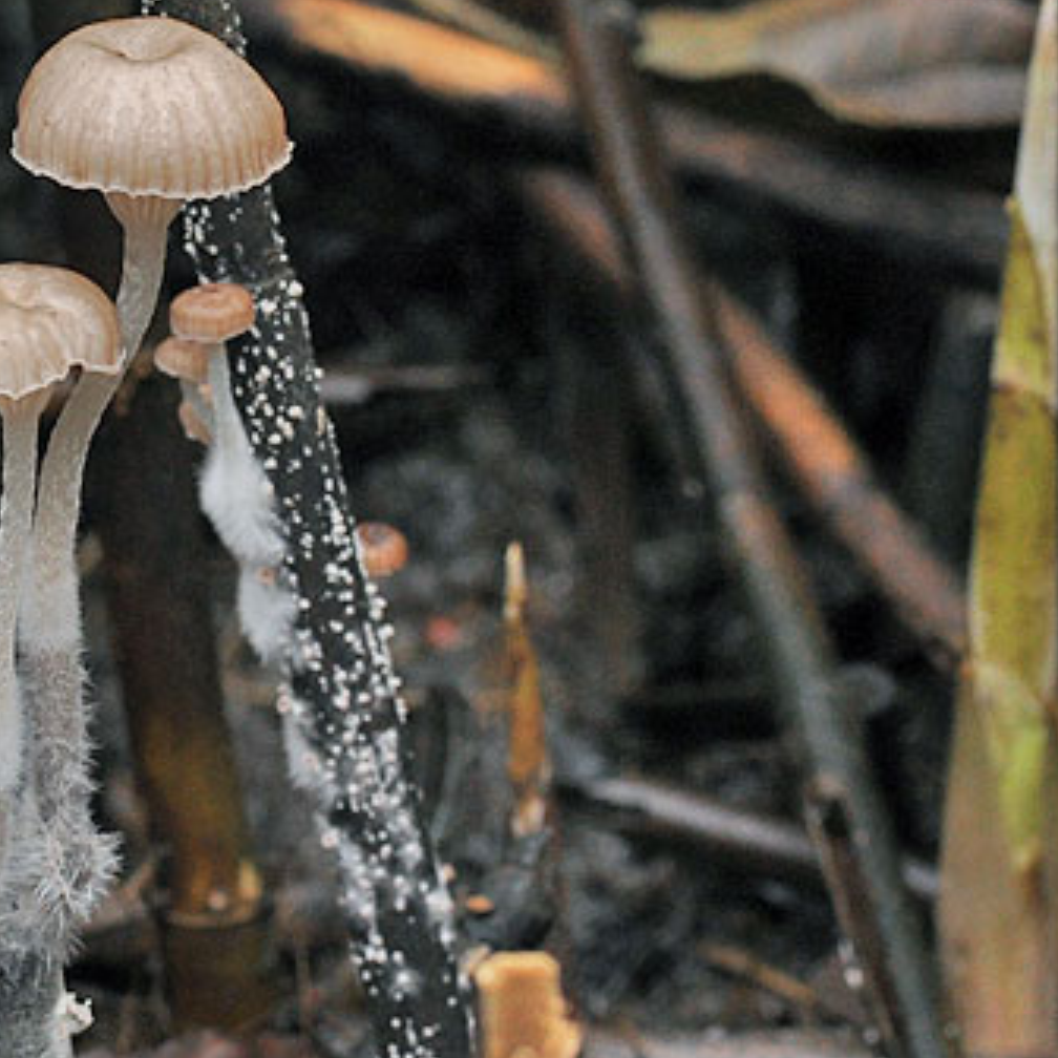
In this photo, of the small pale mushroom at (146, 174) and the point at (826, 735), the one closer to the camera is the small pale mushroom at (146, 174).
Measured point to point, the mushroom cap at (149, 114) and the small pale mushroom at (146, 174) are 0.1 inches apart.
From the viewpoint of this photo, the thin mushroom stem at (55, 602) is 7.6 inches away.
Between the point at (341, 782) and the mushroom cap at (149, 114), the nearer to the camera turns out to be the mushroom cap at (149, 114).
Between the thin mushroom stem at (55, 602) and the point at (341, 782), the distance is 1.1 inches.
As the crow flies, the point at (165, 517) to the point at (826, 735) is 2.3 inches.
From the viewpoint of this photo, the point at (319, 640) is 8.3 inches away.
